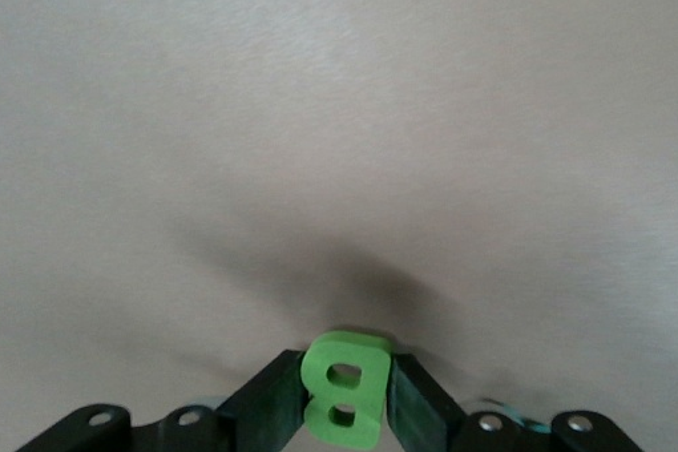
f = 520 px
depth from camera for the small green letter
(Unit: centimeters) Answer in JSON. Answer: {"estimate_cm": 14.7}
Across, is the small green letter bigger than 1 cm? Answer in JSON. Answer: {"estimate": true}
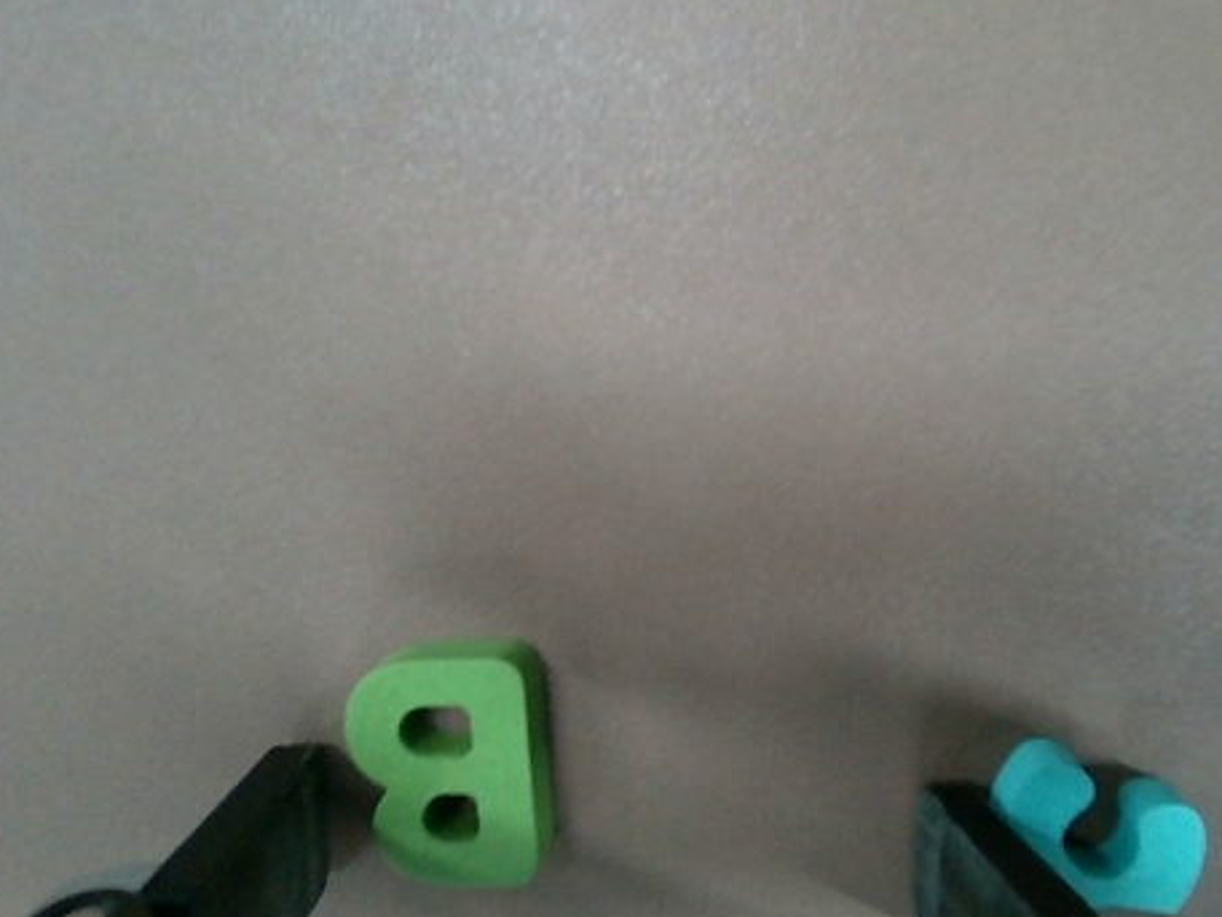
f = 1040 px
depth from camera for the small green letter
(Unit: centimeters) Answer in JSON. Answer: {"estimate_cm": 14.0}
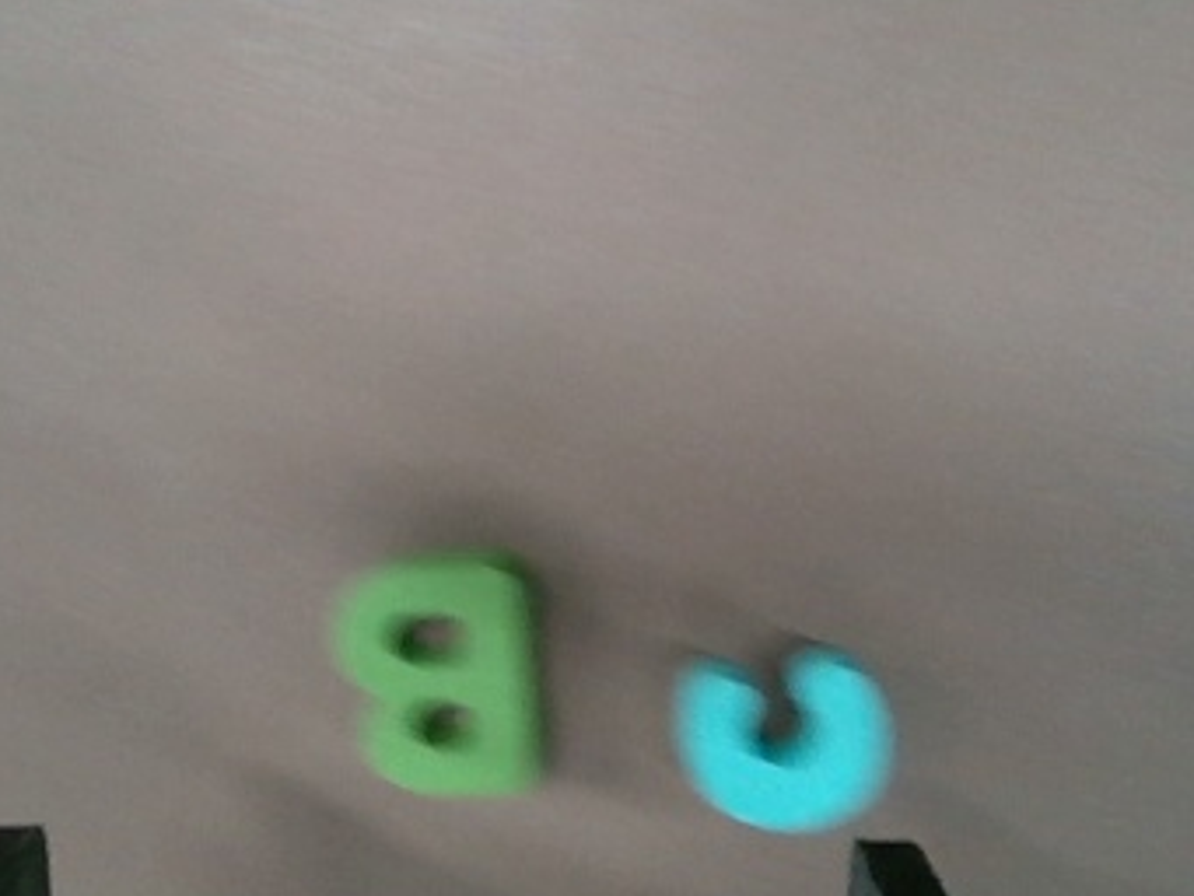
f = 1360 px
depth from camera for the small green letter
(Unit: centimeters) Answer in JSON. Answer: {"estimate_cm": 18.0}
